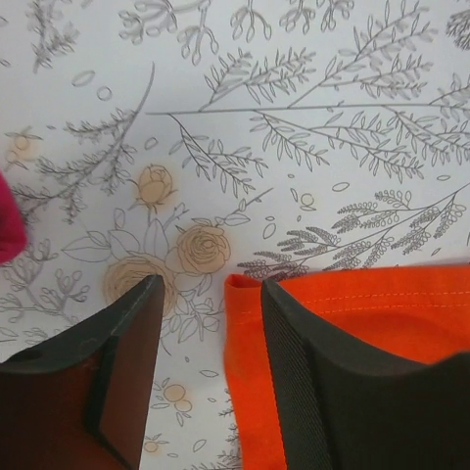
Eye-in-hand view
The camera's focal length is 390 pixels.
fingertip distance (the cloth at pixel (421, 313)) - 11 centimetres.
